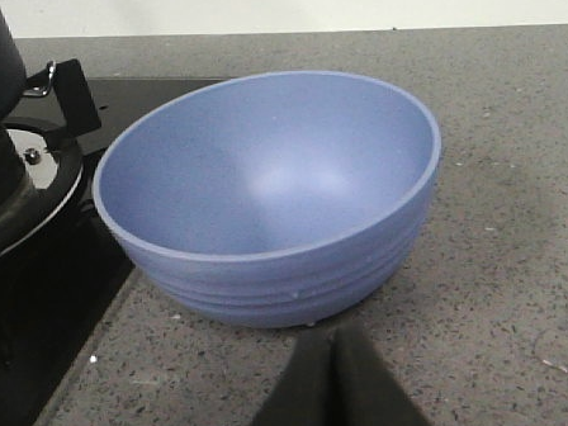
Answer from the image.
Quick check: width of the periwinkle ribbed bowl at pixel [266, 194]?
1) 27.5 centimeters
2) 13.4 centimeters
2
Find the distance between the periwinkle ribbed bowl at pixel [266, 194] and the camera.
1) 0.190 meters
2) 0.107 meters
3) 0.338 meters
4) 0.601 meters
3
